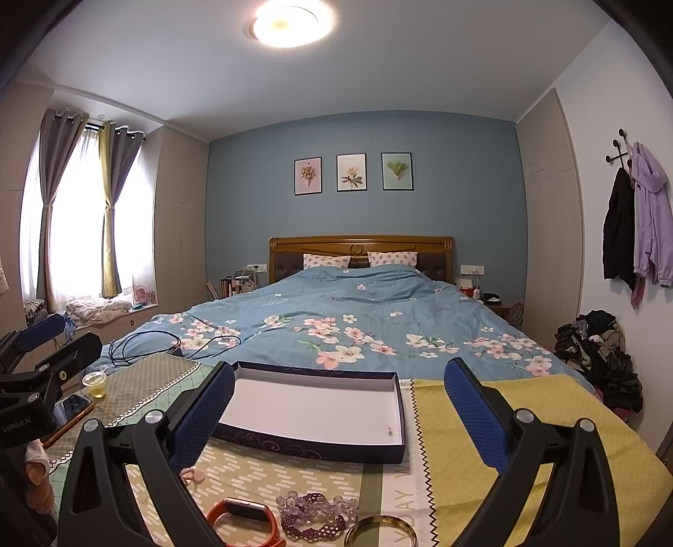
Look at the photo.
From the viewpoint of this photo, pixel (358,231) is 246.1 cm away.
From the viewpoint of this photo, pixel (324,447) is 25.3 cm away.
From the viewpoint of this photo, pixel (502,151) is 200.2 cm away.
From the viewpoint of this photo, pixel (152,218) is 200.8 cm away.
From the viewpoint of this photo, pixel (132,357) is 70.4 cm away.
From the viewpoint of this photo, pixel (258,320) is 111.6 cm away.
